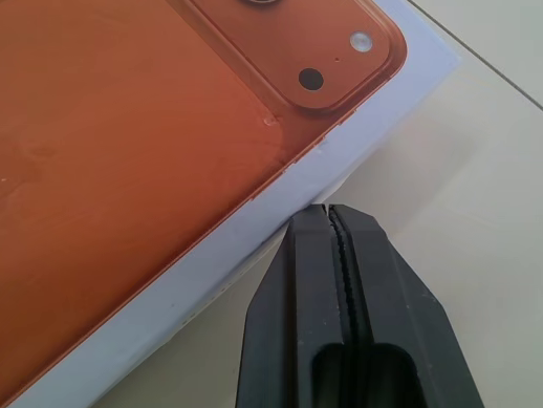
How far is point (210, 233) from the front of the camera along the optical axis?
0.091 meters

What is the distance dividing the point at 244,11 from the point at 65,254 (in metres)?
0.074

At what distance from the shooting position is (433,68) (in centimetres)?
11.1

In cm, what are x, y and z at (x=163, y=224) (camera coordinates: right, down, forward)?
(-2.3, 0.4, 9.0)

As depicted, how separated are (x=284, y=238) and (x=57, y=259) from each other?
0.152ft

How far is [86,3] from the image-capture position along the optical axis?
0.335 feet

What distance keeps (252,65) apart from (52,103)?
0.154ft

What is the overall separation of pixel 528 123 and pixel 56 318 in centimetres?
18.4

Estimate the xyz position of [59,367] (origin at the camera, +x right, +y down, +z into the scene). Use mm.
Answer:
(-40, 31, 80)

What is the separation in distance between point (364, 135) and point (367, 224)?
2.9cm

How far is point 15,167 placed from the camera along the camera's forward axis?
8.9 cm

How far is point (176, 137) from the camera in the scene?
95 mm

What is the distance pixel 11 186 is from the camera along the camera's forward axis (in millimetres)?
88

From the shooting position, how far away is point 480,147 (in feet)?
0.525

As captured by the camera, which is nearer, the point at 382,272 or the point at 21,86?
the point at 382,272

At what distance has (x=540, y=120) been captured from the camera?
17.0 cm

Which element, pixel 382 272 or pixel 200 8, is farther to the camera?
pixel 200 8

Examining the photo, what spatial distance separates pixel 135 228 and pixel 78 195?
14 mm

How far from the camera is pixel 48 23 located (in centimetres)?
9.9

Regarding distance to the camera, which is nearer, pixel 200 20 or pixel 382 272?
pixel 382 272

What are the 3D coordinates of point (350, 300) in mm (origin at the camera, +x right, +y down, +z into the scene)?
(13, 15, 66)
